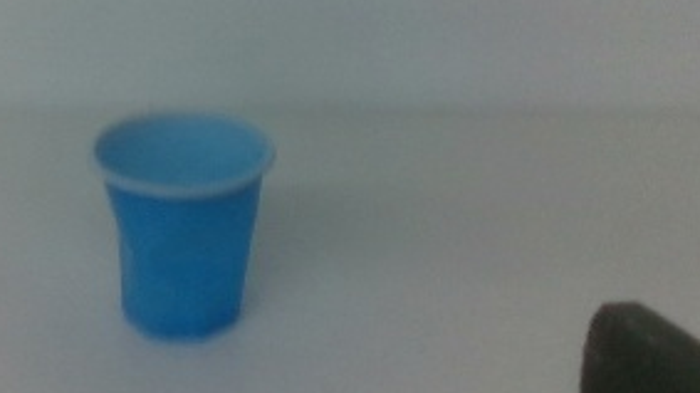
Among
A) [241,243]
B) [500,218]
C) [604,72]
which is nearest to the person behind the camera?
[241,243]

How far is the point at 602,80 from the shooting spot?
2.219ft

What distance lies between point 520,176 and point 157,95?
214 mm

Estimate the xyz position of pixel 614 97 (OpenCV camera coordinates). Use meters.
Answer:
(0.155, -0.059, 0.682)

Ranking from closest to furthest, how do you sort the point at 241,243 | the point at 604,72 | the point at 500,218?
the point at 241,243 → the point at 500,218 → the point at 604,72

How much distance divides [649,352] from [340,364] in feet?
1.09

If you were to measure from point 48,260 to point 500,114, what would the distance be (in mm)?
289

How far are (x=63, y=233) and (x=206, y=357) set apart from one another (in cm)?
11.6

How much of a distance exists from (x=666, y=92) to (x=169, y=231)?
37.6 cm

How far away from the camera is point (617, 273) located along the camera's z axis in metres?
0.51

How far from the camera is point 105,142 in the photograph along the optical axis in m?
0.44

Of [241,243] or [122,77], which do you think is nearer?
[241,243]

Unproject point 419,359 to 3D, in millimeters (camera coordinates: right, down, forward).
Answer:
(26, 63, 443)

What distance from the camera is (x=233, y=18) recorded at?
24.81 inches

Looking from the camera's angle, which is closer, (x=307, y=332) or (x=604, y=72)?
(x=307, y=332)

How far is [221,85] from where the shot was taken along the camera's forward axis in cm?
65.0

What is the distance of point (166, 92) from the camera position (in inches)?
25.55

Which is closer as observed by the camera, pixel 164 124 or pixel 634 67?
pixel 164 124

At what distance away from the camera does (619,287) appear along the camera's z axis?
1.653 feet

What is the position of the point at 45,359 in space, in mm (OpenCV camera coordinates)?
(-116, 63, 422)

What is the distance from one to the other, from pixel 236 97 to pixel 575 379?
28.9cm

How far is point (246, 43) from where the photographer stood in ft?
2.09

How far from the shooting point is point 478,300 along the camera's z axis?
48.6 cm
